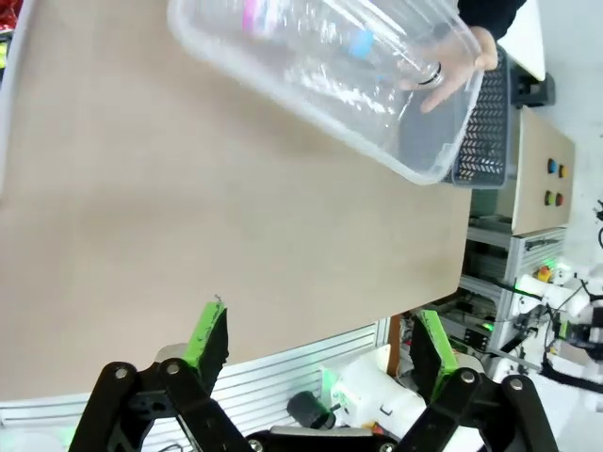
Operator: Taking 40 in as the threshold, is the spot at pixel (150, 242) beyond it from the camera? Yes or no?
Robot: No
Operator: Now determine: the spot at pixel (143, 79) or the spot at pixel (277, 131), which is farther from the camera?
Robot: spot at pixel (277, 131)
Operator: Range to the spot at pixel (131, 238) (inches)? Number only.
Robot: 15.7
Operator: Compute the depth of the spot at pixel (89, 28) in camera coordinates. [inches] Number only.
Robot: 13.2
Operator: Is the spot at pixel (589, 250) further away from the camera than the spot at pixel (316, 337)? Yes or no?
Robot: Yes
